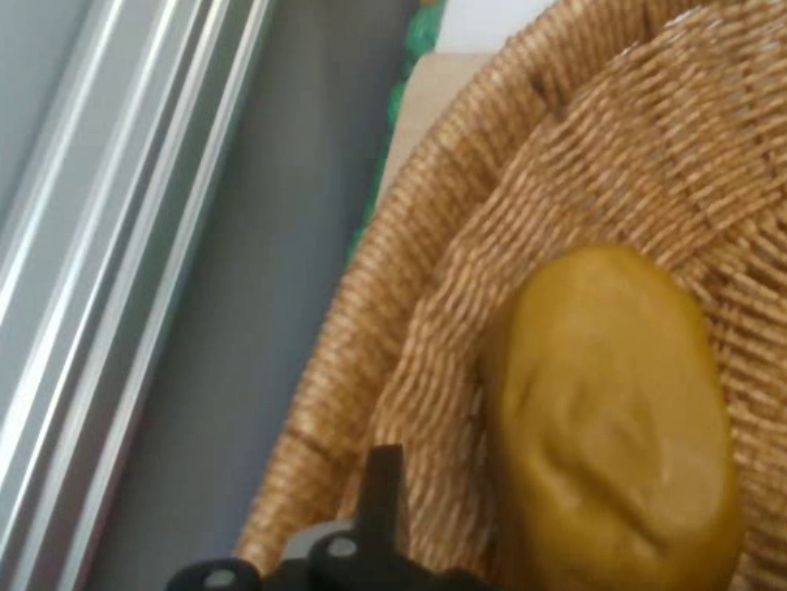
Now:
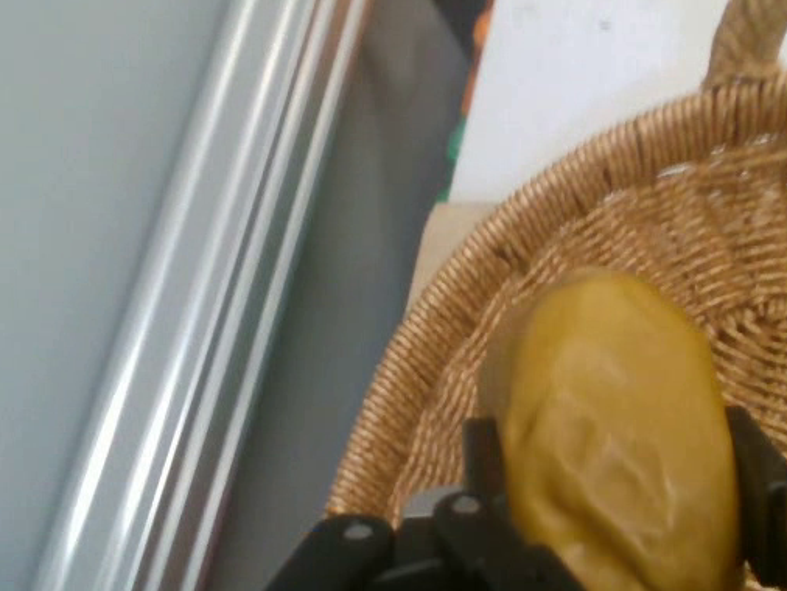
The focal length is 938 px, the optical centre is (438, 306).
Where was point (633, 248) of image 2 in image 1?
[698, 96]
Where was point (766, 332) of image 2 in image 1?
out of view
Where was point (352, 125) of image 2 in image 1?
[293, 6]
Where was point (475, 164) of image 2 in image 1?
[468, 10]
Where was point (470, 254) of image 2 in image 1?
[499, 79]
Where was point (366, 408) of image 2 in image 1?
[347, 286]
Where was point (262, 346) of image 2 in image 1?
[184, 246]
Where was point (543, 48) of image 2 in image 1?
out of view
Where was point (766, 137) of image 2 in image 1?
out of view
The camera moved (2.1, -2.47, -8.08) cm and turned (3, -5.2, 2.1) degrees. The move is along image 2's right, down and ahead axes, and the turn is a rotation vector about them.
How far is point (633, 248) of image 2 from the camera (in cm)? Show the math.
Match in image 1: (698, 96)
Lens distortion: small
Without the rotation = (698, 96) rotated by (-3, 5.2, -2.1) degrees = (782, 131)
Parallax in x = 782 - 633 = 149 px
Pixels from centre = 782 - 438 = 344 px
Depth = (focal length * move right - pixels from centre * move ahead) / parallax = (938 * 2.1 - 344 * (-8.08)) / 149 = (1969.8 - (-2779.52)) / 149 = 4749.32 / 149 = 31.9 cm
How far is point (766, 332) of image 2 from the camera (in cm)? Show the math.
Match in image 1: out of view, so can't triangulate
Estimated depth ≈ 31.5 cm
